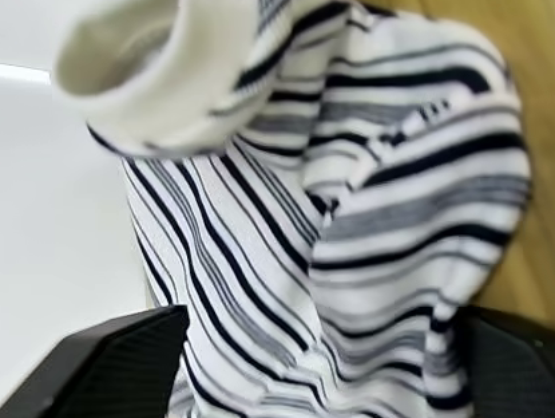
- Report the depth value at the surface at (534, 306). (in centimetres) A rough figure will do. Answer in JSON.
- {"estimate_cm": 8}
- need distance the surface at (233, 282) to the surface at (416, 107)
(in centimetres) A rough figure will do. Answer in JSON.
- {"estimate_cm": 9}
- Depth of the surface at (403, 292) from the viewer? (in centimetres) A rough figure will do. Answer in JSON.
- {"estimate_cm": 10}
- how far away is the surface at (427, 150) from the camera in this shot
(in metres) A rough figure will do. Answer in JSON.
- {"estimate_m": 0.09}
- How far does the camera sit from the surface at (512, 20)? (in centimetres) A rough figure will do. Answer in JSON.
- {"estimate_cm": 9}
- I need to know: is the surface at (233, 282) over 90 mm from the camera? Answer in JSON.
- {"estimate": true}
